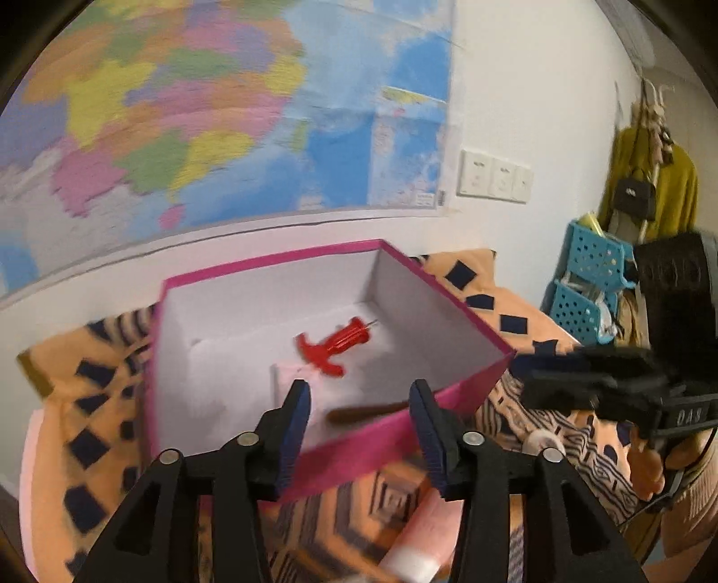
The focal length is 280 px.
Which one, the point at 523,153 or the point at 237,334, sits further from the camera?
the point at 523,153

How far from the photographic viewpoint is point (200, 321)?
12.21 inches

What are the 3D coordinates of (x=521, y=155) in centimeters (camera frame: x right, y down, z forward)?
(34.8, -34.4, 44.7)

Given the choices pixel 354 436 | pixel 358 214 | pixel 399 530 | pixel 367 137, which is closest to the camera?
pixel 354 436

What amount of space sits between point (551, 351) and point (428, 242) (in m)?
0.287

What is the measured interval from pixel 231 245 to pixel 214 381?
174 millimetres

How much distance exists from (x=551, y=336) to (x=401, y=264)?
307mm

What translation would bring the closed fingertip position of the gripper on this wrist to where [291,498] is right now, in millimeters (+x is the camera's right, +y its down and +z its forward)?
(-56, 116, 57)

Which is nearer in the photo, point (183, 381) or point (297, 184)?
point (183, 381)

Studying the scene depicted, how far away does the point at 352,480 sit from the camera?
217 millimetres

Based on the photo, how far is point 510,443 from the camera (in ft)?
0.812

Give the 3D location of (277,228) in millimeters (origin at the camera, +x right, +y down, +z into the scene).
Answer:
(-110, -116, 345)

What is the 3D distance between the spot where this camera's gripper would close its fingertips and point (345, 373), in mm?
188

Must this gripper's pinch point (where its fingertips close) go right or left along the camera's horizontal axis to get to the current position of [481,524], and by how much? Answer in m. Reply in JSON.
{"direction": "right", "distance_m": 0.027}

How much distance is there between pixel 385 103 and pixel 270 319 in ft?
1.122

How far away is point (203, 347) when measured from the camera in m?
0.318

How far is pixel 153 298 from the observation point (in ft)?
0.996

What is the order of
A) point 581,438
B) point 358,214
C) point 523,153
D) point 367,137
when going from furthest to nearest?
point 523,153 > point 358,214 > point 367,137 > point 581,438

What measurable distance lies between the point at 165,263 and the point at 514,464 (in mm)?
393

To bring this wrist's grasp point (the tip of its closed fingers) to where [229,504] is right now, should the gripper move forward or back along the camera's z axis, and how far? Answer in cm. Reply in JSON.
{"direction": "back", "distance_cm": 8.1}

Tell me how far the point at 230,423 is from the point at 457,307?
0.864 feet

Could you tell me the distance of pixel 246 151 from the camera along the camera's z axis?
0.268m

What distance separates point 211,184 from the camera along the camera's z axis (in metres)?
0.270

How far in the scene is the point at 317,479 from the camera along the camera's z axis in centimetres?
17.5

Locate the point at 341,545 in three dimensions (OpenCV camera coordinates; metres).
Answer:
(-0.015, 0.186, 0.167)

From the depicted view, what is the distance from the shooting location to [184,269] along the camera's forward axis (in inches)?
12.20
